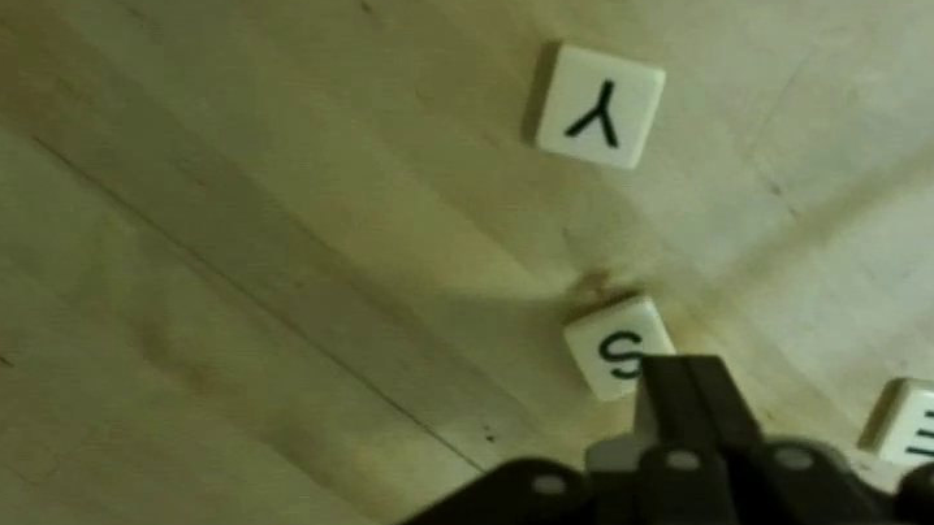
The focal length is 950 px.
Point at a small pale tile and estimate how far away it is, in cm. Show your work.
Pixel: (604, 87)
Edges: (547, 94), (652, 122)
Apparent size = √((652 − 547)² + (122 − 94)²) = 109 px
True size ≈ 1.9 cm
Depth = focal length × true size / apparent size = 950 × 1.9 / 109 = 16.6 cm
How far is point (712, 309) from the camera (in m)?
0.189
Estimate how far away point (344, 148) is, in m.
0.174
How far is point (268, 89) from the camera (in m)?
0.169
